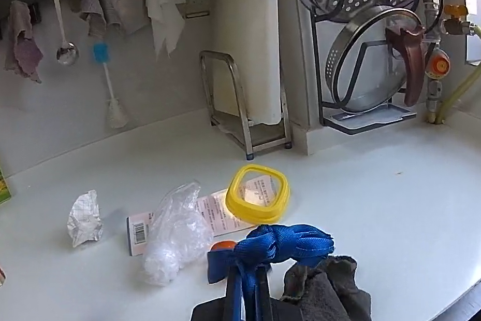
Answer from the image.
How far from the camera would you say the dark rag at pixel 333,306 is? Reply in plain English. 22.5 cm or so.
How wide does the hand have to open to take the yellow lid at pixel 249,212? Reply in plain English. I'd put it at 6.8 cm.
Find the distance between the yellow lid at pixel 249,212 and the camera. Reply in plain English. 35.4 cm.
